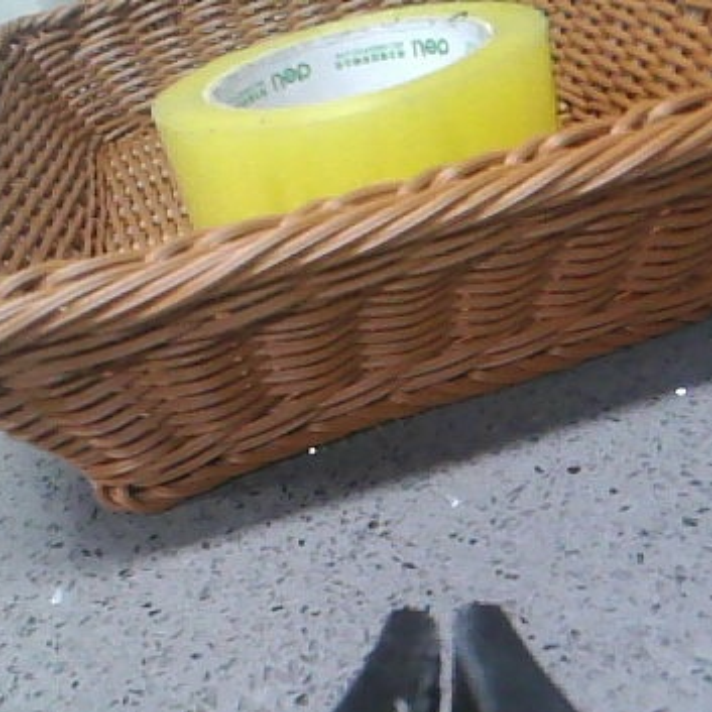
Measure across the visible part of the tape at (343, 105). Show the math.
Physical size ≈ 10.4 cm
Edge pixels: (167, 156), (547, 49)
Size in pixels = √((547 - 167)² + (156 - 49)²) = 395 px
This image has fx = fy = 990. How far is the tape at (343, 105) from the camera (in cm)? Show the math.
Distance = focal length · physical size / size in pixels = 990 · 10.4 / 395 = 26.1 cm
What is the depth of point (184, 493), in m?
0.225
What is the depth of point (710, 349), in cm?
24.0
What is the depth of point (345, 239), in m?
0.176
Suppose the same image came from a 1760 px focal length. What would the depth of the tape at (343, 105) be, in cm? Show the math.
Distance = focal length · physical size / size in pixels = 1760 · 10.4 / 395 = 46.3 cm
